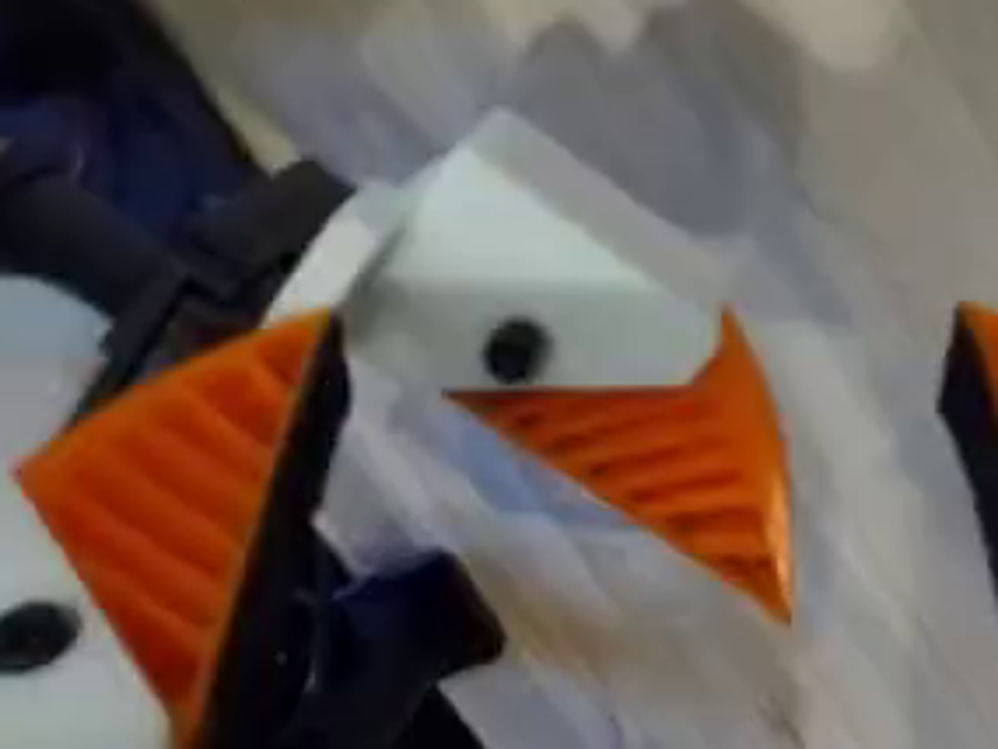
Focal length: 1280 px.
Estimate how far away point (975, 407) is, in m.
0.164
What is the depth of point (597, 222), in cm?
20.3
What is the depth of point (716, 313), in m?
0.199
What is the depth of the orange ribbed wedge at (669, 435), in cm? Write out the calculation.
Real size ~ 3.7 cm
Endpoints: (622, 508), (738, 333)
Size in pixels = sqrt((738 - 622)**2 + (508 - 333)**2) = 210 px
Depth = focal length * real size / size in pixels = 1280 * 3.7 / 210 = 22.6 cm
